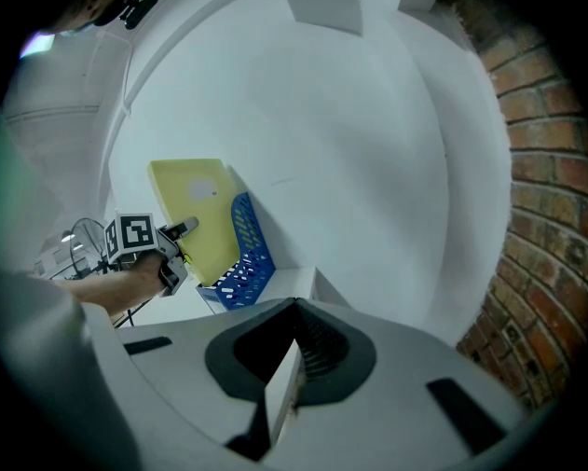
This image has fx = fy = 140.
How far away does pixel (242, 319) sit from the point where this was shot? A rough figure will do. Say it as you would aloud. Seven centimetres
What's the distance to the holder from the camera position? A rough figure will do. Say it as you would aloud. Not visible? Then just say N/A. Forty-one centimetres
Could you estimate how far pixel (300, 139) is from the camera? A rough figure will do. Say it as you would aloud. Thirty-four centimetres
Does the folder sit beyond the 20 centimetres mark from the camera? Write 1 for yes and 0 for no. Not visible? Then just say N/A. 1
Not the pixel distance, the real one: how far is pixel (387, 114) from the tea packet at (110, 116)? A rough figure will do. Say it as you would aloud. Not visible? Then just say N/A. N/A
